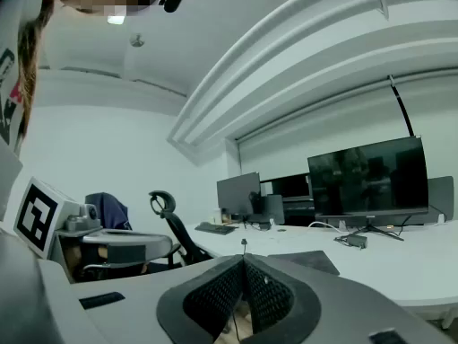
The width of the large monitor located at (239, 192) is 0.36 meters.
